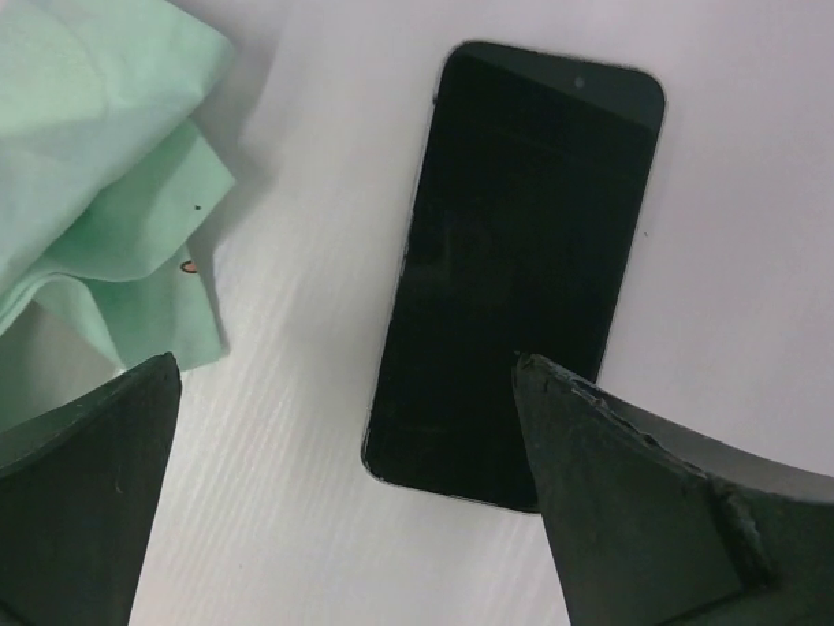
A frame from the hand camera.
### Relative to the gripper, how far over to the left or right is the black phone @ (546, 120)? (in centimeters)
right by 6.2

### Distance the end effector must still advance to draw even with the black phone? (in centimeters)
7.9

